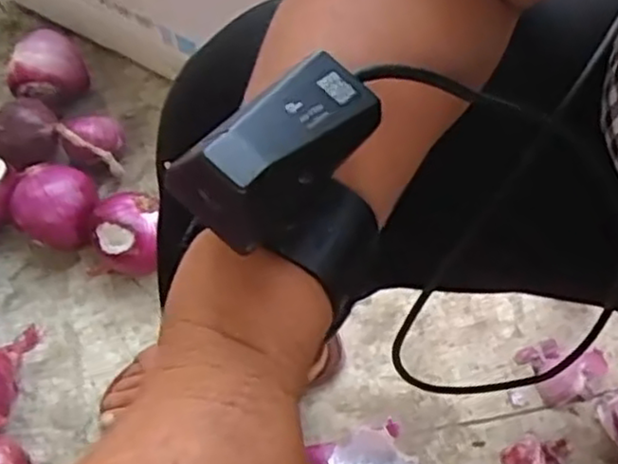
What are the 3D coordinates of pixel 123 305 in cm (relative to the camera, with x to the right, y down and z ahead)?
(-20.7, 8.1, 79.2)

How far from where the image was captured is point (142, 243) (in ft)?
2.472

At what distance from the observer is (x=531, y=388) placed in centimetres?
72.6

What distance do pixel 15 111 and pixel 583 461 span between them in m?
0.724

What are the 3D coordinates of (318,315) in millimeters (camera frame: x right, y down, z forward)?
(3, 27, 229)

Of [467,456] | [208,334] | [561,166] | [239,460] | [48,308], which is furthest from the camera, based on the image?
[48,308]

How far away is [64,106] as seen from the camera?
35.37 inches

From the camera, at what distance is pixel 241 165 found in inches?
7.46

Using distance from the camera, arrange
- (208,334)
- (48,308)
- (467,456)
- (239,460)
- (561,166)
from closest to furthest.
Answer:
(239,460)
(208,334)
(561,166)
(467,456)
(48,308)

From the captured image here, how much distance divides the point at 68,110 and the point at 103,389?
1.222 ft

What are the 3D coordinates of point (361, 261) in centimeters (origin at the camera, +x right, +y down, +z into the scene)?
(1.9, 1.1, 25.7)

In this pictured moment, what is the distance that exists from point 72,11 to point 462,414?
27.08 inches

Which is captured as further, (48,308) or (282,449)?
(48,308)

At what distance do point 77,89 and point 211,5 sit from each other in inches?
8.87

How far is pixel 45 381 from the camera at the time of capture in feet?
2.443

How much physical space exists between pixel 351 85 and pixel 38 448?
623 mm

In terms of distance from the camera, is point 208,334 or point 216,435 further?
point 208,334

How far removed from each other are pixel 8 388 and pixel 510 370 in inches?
20.18

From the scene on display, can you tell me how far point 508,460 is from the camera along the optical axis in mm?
698

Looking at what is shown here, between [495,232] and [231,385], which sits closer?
[231,385]

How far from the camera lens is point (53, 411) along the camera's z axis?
2.394ft

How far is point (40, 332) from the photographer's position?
0.771 meters

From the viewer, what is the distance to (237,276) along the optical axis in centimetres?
22.1
